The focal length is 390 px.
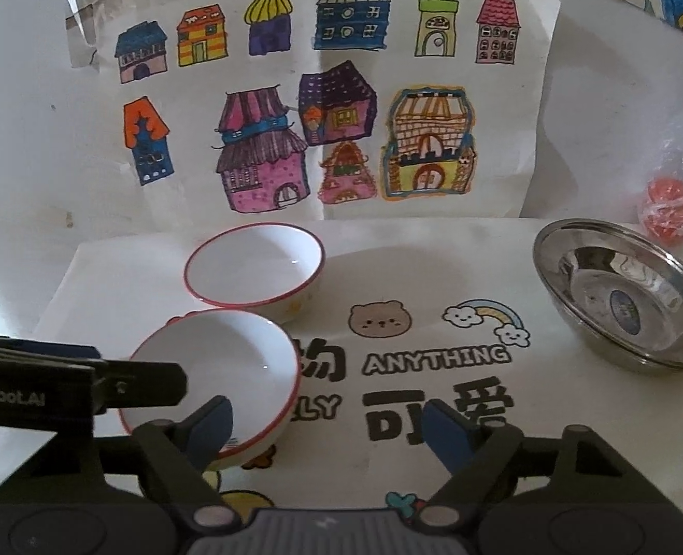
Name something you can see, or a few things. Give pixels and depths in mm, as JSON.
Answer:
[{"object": "shiny steel plate", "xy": [625, 296], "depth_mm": 234}]

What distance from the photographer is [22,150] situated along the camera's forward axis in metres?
0.275

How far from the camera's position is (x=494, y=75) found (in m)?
0.273

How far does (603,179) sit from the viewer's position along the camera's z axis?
1.065 feet

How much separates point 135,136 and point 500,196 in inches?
13.12

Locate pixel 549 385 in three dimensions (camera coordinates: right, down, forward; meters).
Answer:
(0.120, 0.059, 0.190)

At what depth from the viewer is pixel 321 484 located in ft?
0.509

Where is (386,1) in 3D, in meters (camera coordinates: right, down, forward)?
(0.036, -0.212, 0.238)

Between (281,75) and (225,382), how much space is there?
0.231 metres

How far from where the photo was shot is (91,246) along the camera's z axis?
330 mm

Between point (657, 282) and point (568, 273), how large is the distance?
0.091 meters

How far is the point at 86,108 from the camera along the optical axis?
26.5 centimetres

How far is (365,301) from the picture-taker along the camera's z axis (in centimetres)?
25.5

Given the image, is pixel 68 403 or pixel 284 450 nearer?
pixel 68 403

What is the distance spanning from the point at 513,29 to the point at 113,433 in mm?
404

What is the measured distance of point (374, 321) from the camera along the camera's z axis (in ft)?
0.788

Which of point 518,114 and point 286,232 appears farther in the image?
point 518,114

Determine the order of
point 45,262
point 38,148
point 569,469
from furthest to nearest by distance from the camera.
1. point 45,262
2. point 38,148
3. point 569,469
